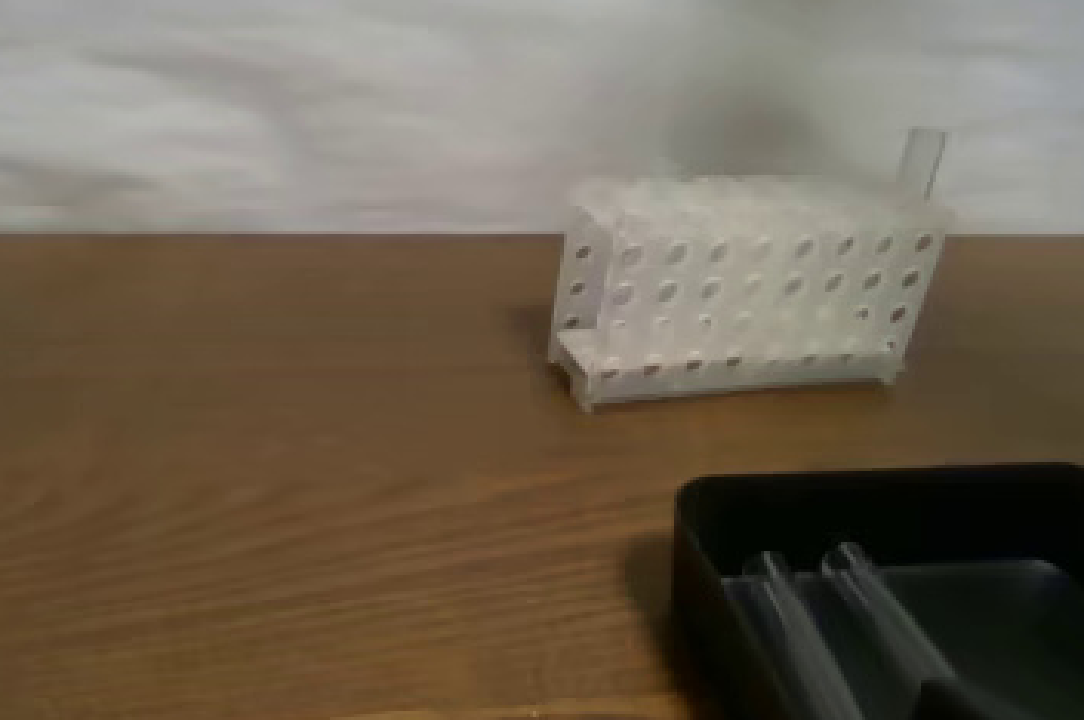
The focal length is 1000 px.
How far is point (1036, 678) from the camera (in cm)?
34.1
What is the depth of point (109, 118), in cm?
58.7
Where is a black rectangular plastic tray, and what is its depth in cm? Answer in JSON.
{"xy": [752, 669], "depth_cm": 29.8}
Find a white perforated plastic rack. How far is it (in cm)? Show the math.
Position in the image: (752, 287)
Opposite edges: (559, 285), (939, 253)
Size in the image = sqrt((939 - 559)^2 + (285 - 253)^2) = 381 px
Actual size ≈ 18.7 cm
Distance = focal length * actual size / size in the image = 1000 * 18.7 / 381 = 49.1 cm
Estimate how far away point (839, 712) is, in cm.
31.5
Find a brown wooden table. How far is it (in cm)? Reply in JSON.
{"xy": [63, 490], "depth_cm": 40.0}
